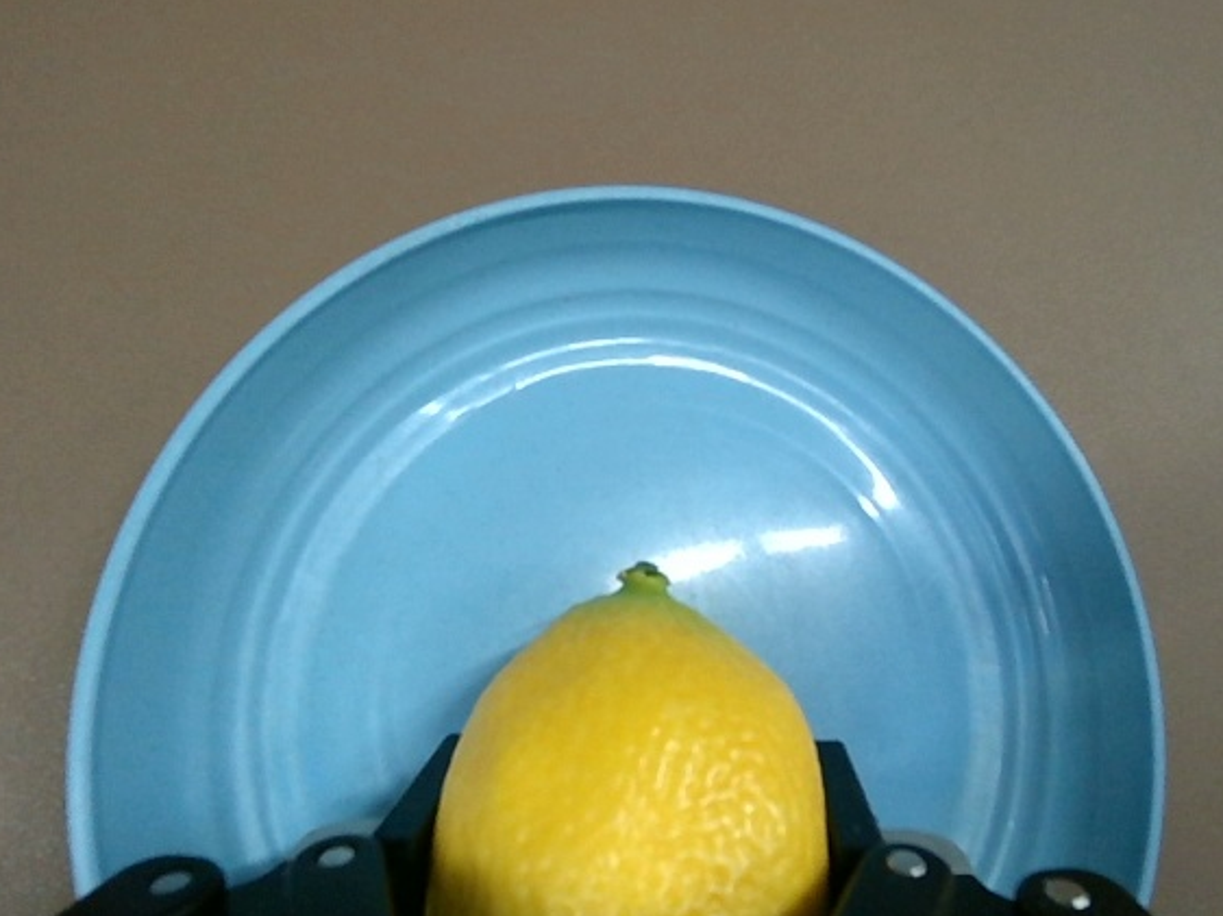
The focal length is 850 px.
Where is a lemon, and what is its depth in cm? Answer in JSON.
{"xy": [629, 834], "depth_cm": 10.4}
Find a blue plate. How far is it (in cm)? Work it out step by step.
Position in the image: (556, 388)
Edge pixels: (117, 538), (1120, 544)
Apparent size = √((1120 − 117)² + (544 − 538)²) = 1003 px
True size ≈ 18.5 cm
Depth = focal length × true size / apparent size = 850 × 18.5 / 1003 = 15.7 cm
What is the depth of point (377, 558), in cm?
15.5
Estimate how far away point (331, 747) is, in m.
0.144
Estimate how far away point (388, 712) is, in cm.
14.9
